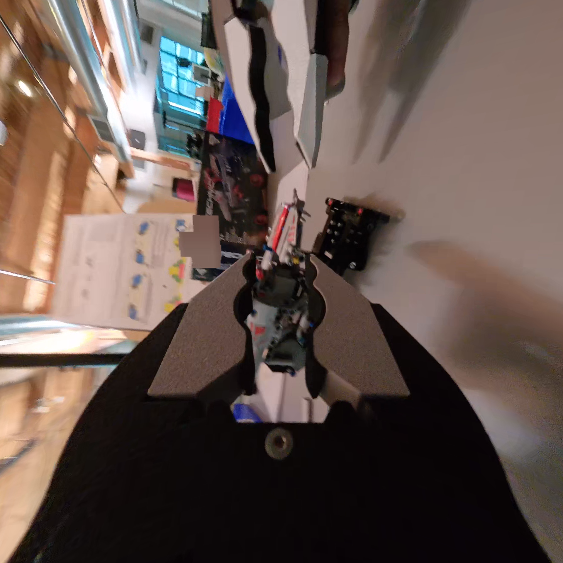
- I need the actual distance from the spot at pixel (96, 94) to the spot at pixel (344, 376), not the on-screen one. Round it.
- About 5.94 m.
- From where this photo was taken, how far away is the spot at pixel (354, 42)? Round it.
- About 0.24 m.
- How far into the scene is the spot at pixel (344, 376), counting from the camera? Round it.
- About 0.07 m.
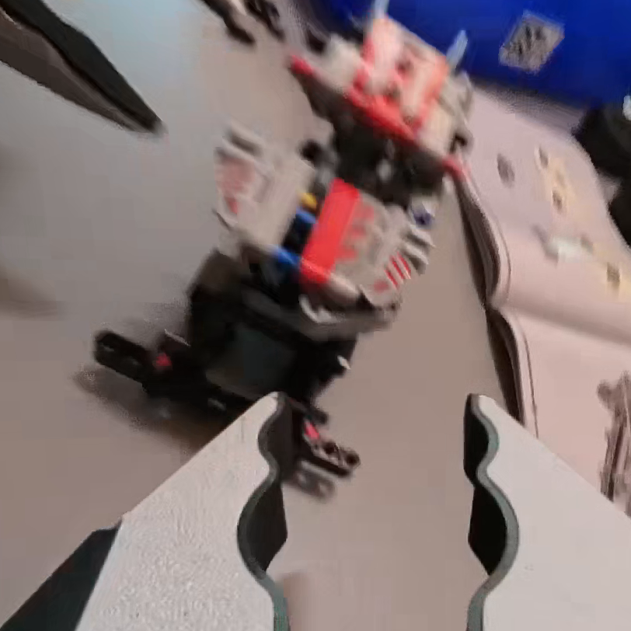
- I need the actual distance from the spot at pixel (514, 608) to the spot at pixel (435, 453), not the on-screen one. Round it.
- About 0.16 m.
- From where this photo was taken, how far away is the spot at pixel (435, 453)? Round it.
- About 0.23 m.
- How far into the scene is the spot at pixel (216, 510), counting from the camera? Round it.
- About 0.09 m.
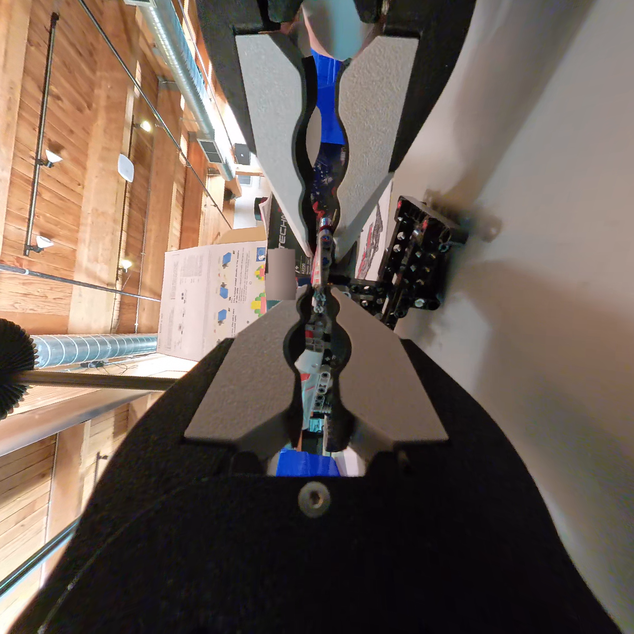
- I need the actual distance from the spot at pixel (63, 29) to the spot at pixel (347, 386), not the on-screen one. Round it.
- About 4.82 m.
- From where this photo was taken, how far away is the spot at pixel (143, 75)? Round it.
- About 4.01 m.
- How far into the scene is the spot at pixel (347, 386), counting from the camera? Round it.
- About 0.08 m.
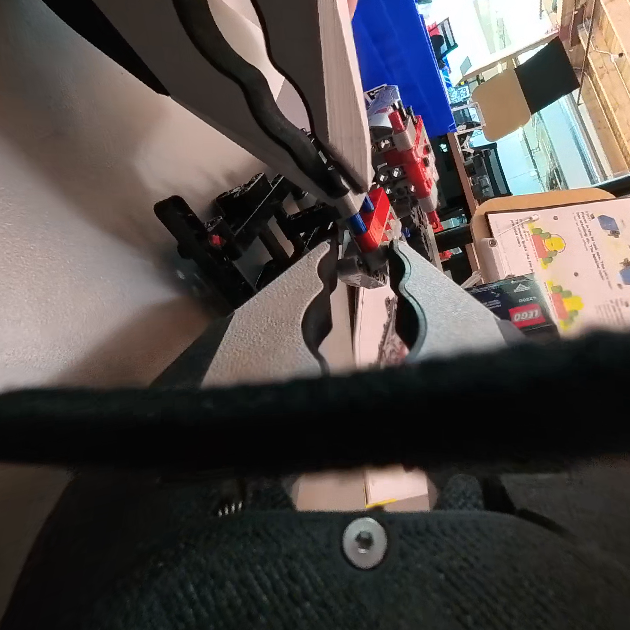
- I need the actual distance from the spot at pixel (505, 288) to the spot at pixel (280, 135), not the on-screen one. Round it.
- About 0.36 m.
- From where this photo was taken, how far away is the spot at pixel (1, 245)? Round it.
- About 0.10 m.
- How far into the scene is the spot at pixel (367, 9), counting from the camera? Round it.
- About 0.30 m.
